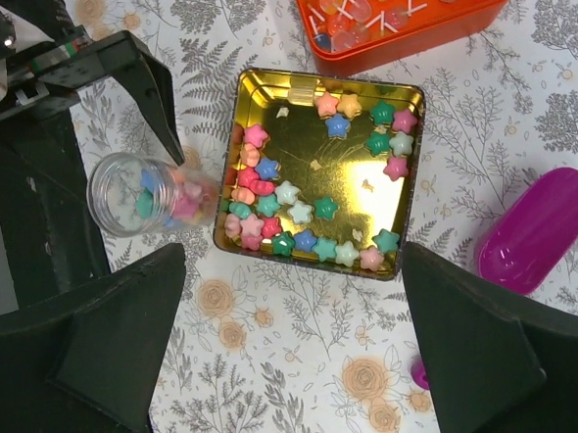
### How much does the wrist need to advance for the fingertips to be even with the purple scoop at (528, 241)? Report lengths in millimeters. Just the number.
107

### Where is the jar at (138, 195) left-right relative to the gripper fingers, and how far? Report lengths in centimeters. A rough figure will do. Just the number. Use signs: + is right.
-12

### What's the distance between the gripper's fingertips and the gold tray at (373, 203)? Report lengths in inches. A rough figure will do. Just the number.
10

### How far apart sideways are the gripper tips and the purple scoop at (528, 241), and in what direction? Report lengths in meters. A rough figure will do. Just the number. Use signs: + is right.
0.20

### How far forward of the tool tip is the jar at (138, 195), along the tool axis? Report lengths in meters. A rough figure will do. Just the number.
0.10

